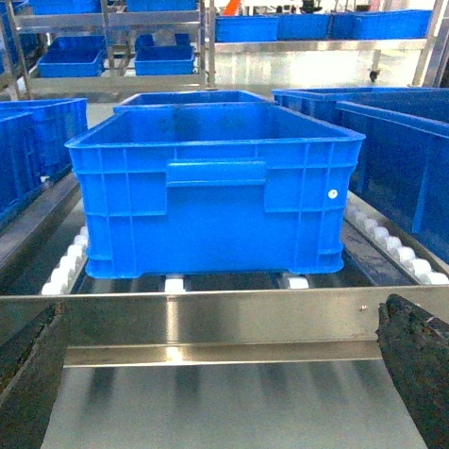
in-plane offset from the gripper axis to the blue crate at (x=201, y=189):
0.005 m right; 0.095 m down
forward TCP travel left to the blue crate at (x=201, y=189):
0.297 m
